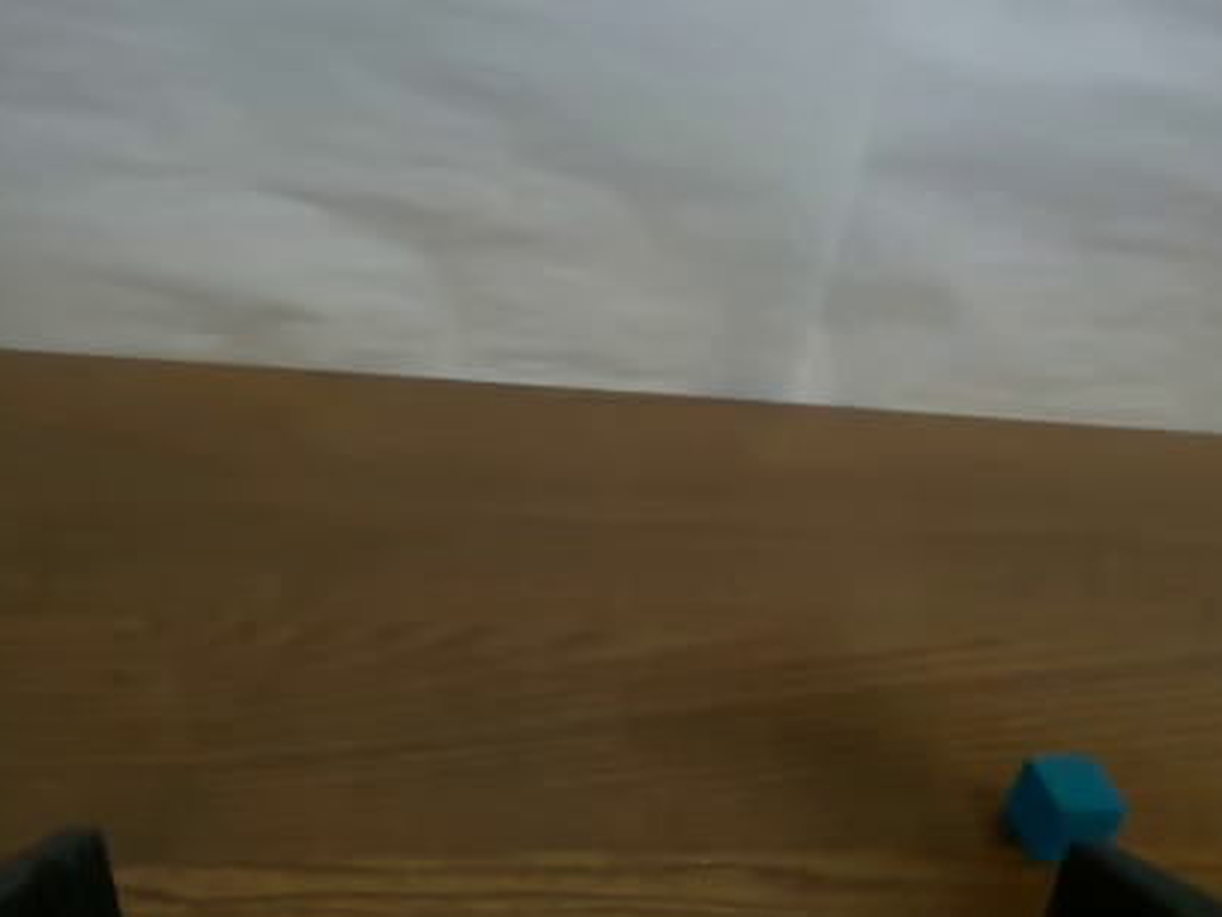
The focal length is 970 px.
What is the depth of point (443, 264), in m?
0.594
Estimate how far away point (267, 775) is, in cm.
33.2
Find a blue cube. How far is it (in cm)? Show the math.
Pixel: (1065, 807)
Edges: (1017, 833), (1104, 775)
Size in the image = √((1104 - 1017)² + (833 - 775)²) = 105 px
Actual size ≈ 3.7 cm
Depth = focal length × actual size / size in the image = 970 × 3.7 / 105 = 34.2 cm
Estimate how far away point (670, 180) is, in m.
0.582
